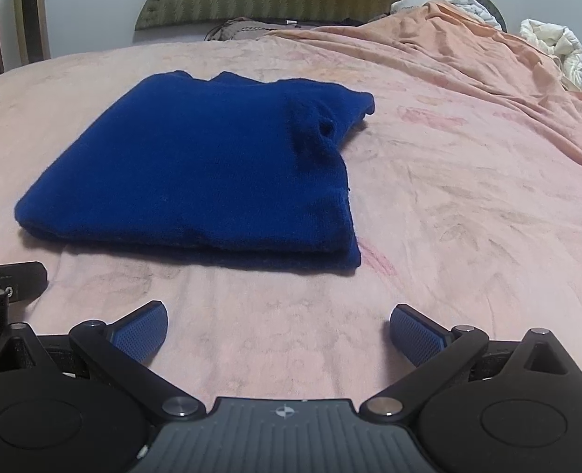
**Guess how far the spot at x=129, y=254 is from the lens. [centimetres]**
17.9 cm or so.

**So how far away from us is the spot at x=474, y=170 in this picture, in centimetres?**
It's about 27.1 cm away.

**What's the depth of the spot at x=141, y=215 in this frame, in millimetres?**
The camera is 172 mm from the spot at x=141, y=215.

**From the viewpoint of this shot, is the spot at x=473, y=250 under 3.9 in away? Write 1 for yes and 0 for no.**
0

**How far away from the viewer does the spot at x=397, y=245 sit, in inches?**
Its depth is about 7.7 in.

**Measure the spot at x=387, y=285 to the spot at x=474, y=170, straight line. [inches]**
It comes to 6.7 in.

